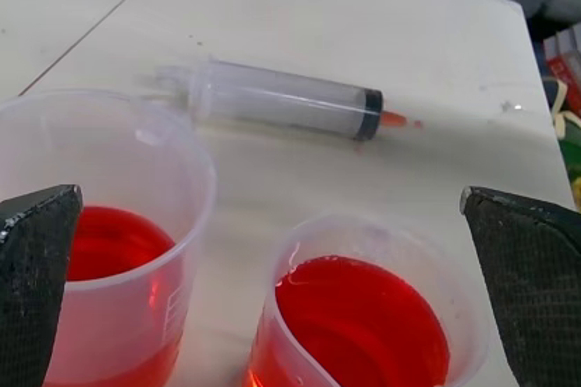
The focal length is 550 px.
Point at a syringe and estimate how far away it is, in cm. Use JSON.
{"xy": [221, 88], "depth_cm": 36.5}
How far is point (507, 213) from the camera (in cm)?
8.7
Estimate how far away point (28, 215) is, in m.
0.079
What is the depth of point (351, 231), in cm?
21.2
